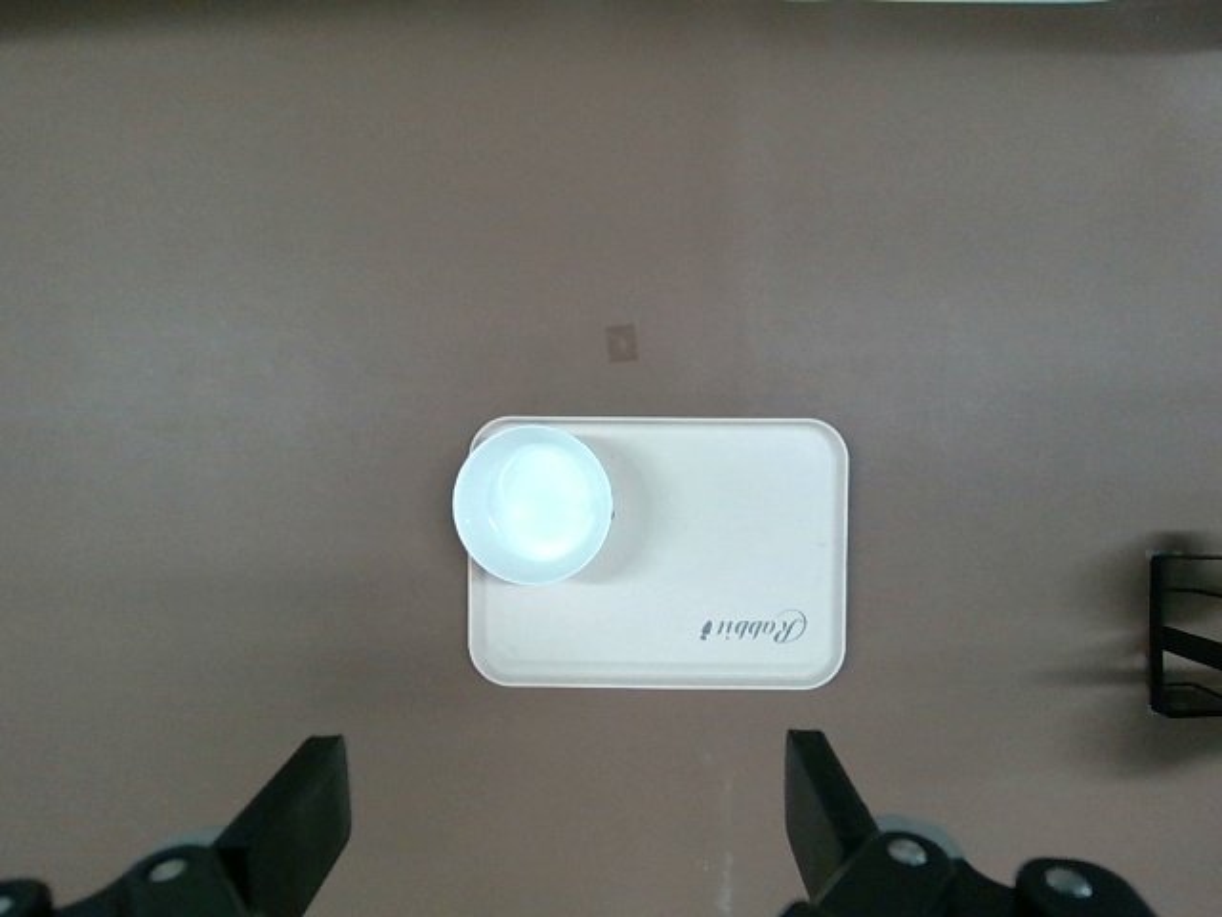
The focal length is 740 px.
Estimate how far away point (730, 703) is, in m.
0.61
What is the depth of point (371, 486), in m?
0.61
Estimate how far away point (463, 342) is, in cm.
60.5
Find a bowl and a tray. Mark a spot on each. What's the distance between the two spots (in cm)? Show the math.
Bowl: pixel (531, 488), depth ≈ 58.8 cm
Tray: pixel (715, 583), depth ≈ 60.4 cm
Difference across the image ≈ 16.7 cm
Depth difference = 60.4 − 58.8 = 1.6 cm
Straight-line distance = √(difference across the image² + depth difference²) = √(16.7² + 1.6²) = 16.8 cm
